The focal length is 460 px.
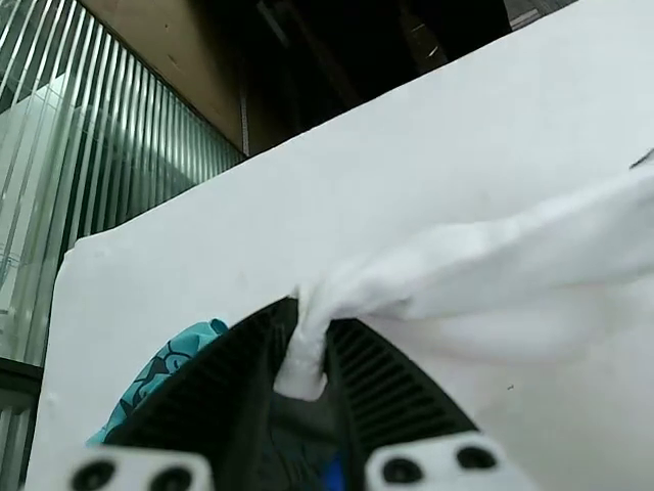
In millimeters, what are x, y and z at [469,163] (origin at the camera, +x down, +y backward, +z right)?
(-78, -444, 137)

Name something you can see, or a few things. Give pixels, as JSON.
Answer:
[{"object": "white shirt", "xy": [491, 266]}]

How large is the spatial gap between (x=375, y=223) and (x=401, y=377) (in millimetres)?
368

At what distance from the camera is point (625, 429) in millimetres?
300

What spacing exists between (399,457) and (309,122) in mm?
1800

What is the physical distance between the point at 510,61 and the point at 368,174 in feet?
0.603

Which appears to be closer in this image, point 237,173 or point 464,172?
point 464,172

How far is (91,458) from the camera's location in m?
0.071

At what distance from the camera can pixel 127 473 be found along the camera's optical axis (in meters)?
0.069

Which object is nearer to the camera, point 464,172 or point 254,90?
point 464,172

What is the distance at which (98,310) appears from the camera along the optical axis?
587 mm

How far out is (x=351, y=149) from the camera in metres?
0.522

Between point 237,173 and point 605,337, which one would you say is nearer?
point 605,337

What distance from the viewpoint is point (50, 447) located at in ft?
1.691

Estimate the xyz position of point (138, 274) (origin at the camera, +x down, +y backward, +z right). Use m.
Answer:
(0.038, -0.587, -0.239)

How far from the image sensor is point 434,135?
0.478 meters

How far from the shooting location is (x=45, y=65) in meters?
0.899

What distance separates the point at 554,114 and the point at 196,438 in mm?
444
